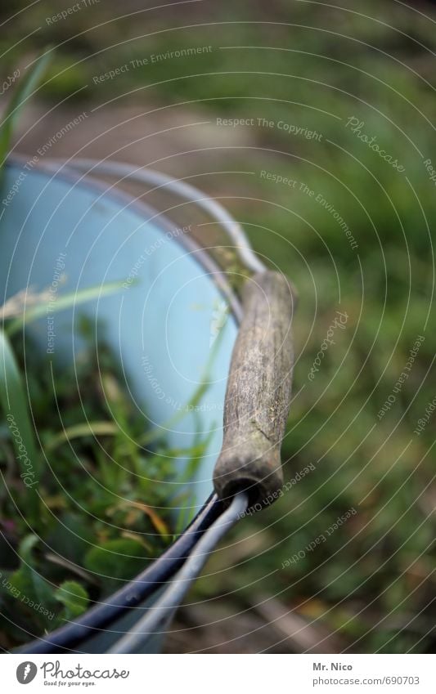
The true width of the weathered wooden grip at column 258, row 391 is two centimetres.
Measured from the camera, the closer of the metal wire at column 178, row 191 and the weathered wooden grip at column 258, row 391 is the weathered wooden grip.
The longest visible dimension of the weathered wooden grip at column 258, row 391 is nine centimetres.
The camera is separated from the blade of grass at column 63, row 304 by fifty-three centimetres.
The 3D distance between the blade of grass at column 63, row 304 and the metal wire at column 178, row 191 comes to eight centimetres.
